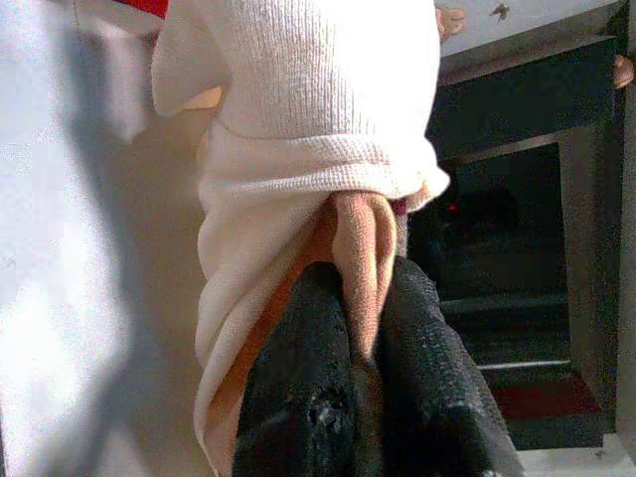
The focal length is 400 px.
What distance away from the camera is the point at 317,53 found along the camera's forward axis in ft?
0.264

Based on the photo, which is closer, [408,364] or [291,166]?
[408,364]

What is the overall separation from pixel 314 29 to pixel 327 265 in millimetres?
47

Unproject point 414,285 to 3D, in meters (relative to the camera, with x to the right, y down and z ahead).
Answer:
(0.019, 0.010, 0.078)

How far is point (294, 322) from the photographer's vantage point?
0.204ft

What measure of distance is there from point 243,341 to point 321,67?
0.225 feet

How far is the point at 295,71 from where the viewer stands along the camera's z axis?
8.3 centimetres

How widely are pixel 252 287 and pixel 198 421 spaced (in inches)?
2.08

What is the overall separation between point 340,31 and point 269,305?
0.214 ft

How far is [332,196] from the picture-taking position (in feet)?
0.265

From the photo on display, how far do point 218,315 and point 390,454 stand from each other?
71 millimetres

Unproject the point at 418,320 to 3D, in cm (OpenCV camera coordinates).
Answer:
(1.7, 1.5, 6.8)

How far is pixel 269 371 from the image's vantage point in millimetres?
59

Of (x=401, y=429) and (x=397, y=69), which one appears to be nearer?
(x=401, y=429)

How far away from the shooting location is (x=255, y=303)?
10.4 cm

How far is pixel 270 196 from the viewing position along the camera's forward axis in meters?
0.100

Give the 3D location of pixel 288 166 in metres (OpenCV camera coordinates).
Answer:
(-0.007, -0.016, 0.094)

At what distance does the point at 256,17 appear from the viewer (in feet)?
0.268

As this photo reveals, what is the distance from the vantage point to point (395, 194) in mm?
86
